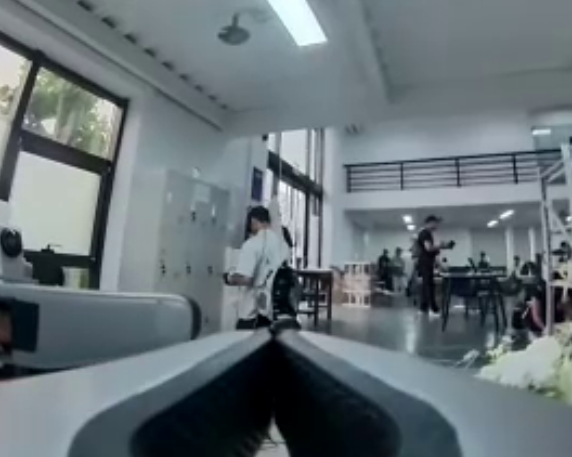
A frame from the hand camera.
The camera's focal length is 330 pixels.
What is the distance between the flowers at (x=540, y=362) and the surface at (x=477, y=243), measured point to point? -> Around 5.67m, point to point.
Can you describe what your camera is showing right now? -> Past the dark gripper jaws in the foreground is a bright, high-ceilinged indoor space with a person in a white top near pale lockers, tall windows, and more people and tables under an upper level in the background.
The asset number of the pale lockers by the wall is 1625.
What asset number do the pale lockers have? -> 1625
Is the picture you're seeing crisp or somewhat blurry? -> It is somewhat blurry, with fine details smeared.
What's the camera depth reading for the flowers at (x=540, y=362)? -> Depth: 0.40m.
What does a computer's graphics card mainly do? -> It processes and renders the images shown on the display.
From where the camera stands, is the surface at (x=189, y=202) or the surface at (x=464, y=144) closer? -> I'd say the surface at (x=189, y=202).
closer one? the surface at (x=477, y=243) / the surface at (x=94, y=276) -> The surface at (x=94, y=276), I think.
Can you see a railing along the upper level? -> Yes, a dark railing runs along the upper level.
